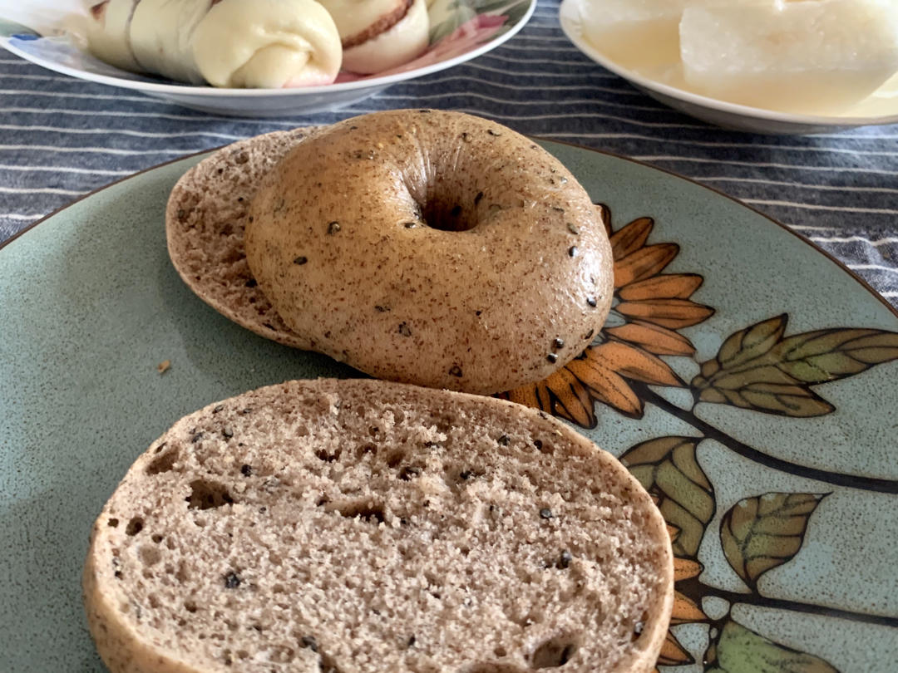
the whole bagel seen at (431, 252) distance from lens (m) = 0.301
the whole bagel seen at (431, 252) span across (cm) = 9.5
